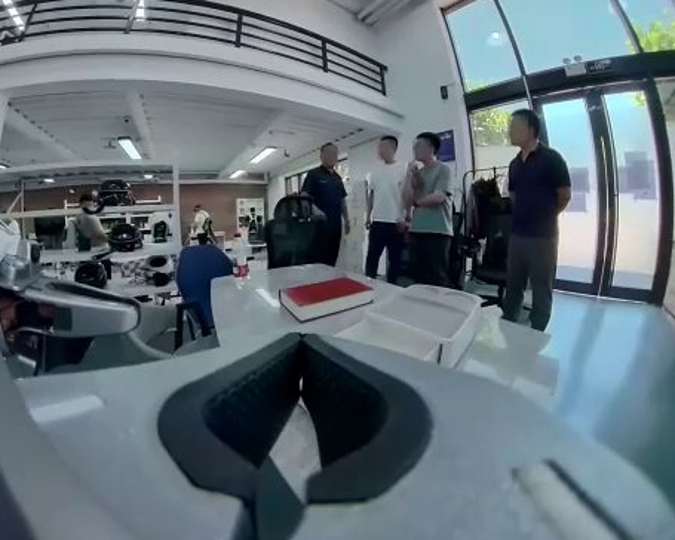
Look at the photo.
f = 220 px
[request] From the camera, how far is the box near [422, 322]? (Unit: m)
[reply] ~0.465 meters
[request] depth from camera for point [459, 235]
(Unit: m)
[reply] ~2.607 meters
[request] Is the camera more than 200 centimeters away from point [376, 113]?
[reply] yep
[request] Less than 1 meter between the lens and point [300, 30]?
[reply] nope
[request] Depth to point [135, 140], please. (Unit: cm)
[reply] ~259.4 centimeters
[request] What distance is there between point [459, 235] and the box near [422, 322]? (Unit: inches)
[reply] ~101.0 inches
